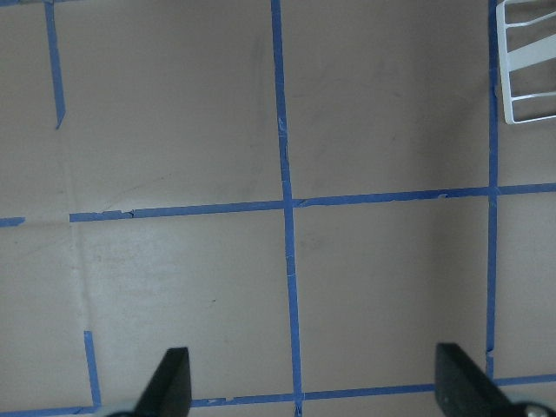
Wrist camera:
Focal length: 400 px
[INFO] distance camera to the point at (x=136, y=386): 48.9 centimeters
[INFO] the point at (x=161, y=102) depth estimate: 44.5 centimeters
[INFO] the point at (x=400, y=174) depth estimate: 46.1 centimeters
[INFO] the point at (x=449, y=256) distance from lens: 47.5 centimeters
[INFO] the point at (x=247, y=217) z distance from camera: 46.4 centimeters
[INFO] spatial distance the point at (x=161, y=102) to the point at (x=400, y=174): 27.9 centimeters
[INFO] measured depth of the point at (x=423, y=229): 47.0 centimeters
